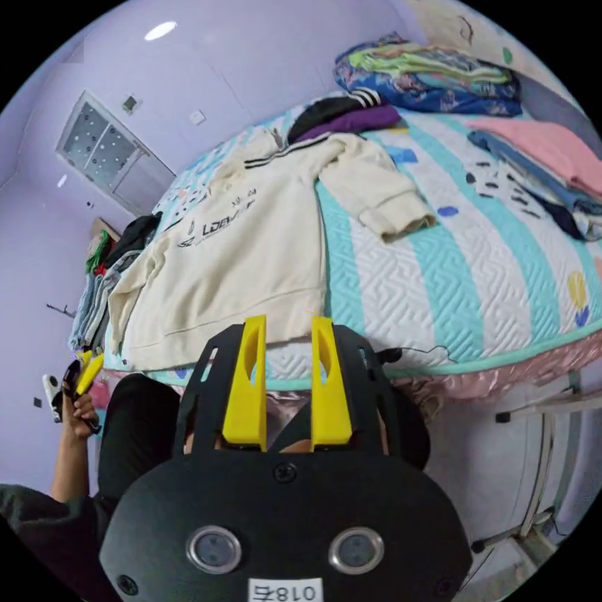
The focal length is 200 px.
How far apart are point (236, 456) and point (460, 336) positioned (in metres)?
0.230

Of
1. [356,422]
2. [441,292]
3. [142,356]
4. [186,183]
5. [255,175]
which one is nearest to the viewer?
[356,422]

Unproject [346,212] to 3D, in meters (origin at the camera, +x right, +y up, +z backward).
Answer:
(0.073, 0.142, -0.303)

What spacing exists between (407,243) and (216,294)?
302 mm

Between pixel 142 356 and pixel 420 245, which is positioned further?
pixel 142 356

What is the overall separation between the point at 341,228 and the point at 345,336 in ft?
0.752

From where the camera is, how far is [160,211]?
891mm

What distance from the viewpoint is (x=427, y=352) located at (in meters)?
0.187

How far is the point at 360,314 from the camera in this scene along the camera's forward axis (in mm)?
224

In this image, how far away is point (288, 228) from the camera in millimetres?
321

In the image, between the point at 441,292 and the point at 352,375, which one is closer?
the point at 352,375

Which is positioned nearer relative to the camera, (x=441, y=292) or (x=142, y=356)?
(x=441, y=292)

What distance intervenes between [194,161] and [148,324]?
1.562 meters

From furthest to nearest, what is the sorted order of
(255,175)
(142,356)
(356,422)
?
1. (255,175)
2. (142,356)
3. (356,422)

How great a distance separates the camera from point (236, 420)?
0.059 metres

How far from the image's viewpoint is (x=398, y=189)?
0.243 m

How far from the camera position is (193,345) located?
0.985ft

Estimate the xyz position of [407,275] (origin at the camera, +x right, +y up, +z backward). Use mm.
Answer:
(123, 32, -216)

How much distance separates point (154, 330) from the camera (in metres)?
0.383

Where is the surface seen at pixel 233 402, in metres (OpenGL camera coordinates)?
(-0.025, -0.037, -0.065)

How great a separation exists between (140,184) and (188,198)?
4.467 feet

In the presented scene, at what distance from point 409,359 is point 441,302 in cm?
7.1

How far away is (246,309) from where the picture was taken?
0.913 ft
